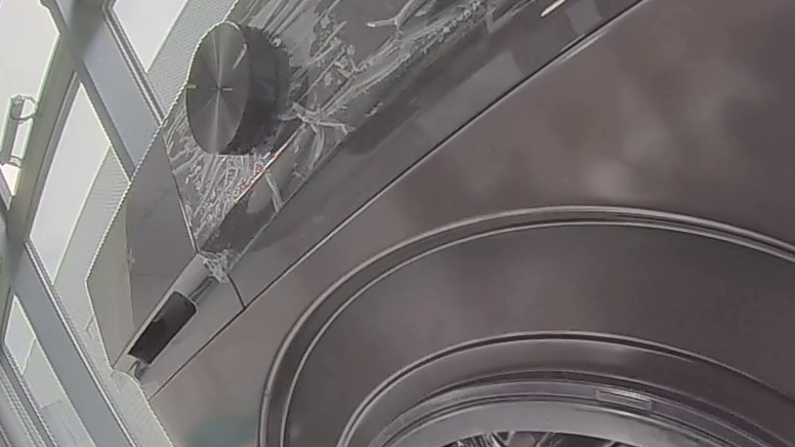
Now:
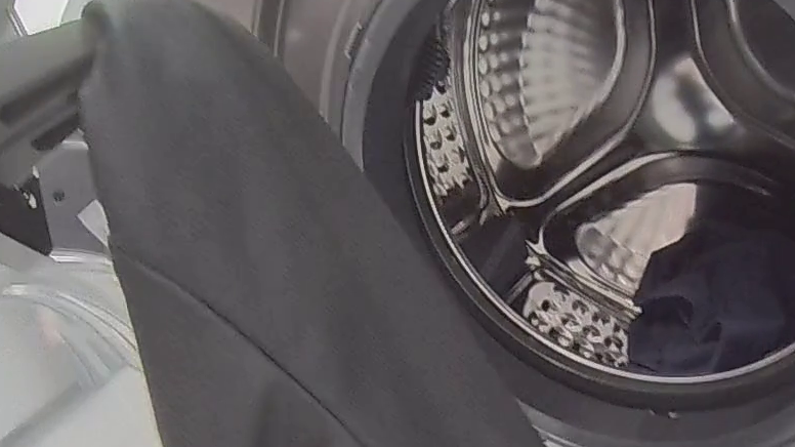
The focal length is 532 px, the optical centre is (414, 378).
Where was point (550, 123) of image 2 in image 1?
[545, 422]
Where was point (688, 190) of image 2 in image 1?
out of view
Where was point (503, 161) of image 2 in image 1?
out of view
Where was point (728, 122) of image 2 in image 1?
hidden
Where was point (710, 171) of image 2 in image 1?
out of view
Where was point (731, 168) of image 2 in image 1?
out of view
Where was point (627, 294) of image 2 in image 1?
out of view
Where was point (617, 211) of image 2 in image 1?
out of view
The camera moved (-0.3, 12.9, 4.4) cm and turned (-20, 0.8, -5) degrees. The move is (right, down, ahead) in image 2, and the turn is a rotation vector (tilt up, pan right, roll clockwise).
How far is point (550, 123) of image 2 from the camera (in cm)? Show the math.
Same point in image 1: (545, 422)
Lens distortion: too large to triangulate
Estimated depth ~ 51.8 cm
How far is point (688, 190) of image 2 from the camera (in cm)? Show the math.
Same point in image 1: out of view, so can't triangulate
Estimated depth ~ 46.2 cm
